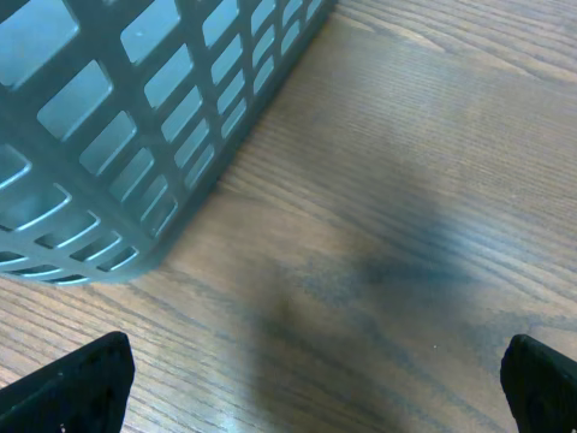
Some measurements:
Of the two, the spot at 393,266 and the spot at 9,108, the one nearest the camera is the spot at 9,108.
Of the spot at 29,397 and the spot at 408,59, the one with the larger depth is the spot at 408,59.
In the depth comparison of the spot at 52,374 and the spot at 125,319, the closer one is the spot at 52,374.
Seen from the camera, the spot at 513,23 lies at a depth of thirty-one centimetres.
